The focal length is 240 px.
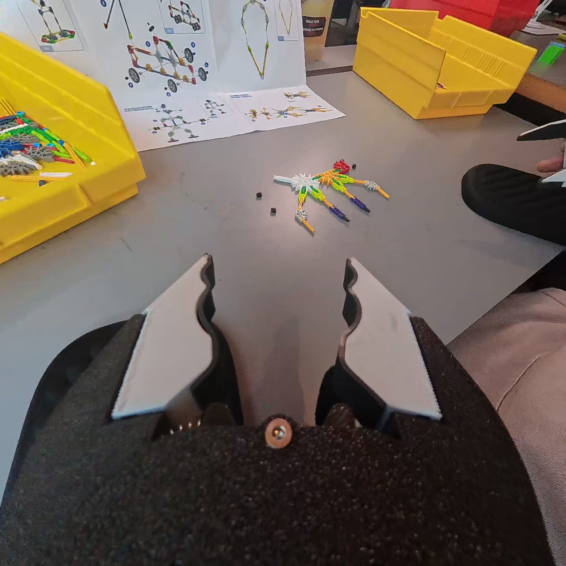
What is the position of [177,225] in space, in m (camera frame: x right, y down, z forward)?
(-0.118, -0.063, 0.264)

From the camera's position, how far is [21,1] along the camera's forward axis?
0.959 feet

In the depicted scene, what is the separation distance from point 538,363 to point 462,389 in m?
0.214

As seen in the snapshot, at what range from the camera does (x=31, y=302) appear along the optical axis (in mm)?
202

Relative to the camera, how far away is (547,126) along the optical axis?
0.837 feet

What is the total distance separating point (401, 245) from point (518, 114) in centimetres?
58.1

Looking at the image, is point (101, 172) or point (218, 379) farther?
point (101, 172)

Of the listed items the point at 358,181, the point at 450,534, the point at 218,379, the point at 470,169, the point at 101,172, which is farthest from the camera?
the point at 470,169

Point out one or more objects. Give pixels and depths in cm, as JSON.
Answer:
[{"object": "flat rod-and-connector toy model", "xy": [305, 183], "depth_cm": 31.6}, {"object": "instruction sheet", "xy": [214, 101], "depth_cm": 43.6}]

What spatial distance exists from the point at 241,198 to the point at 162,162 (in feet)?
0.423

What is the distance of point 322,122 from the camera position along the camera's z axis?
0.430 m

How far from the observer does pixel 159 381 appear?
67 mm

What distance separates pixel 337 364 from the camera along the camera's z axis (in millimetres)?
79

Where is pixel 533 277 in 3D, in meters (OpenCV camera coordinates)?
(0.302, -0.007, 0.287)

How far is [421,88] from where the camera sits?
0.431m

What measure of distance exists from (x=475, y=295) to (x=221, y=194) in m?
0.307

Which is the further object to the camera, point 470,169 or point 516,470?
point 470,169

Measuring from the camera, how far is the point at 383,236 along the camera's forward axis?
0.281m
